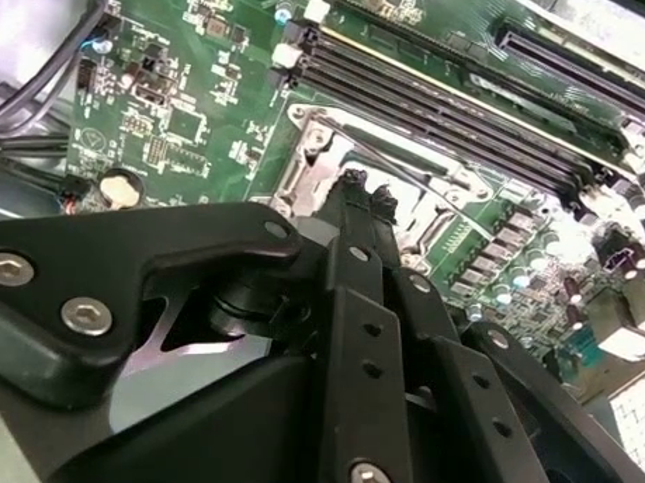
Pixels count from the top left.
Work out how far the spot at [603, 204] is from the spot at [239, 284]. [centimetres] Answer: 19 centimeters
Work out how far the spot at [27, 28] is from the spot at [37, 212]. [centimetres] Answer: 10 centimeters
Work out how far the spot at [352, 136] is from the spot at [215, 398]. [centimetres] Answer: 18 centimeters
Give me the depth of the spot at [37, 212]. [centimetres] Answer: 30 centimeters
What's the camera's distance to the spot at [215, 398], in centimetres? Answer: 7 centimeters
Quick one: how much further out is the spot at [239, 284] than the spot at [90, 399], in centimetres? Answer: 4 centimeters
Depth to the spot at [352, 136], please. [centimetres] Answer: 24 centimeters
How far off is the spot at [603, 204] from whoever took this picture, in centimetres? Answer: 24 centimeters
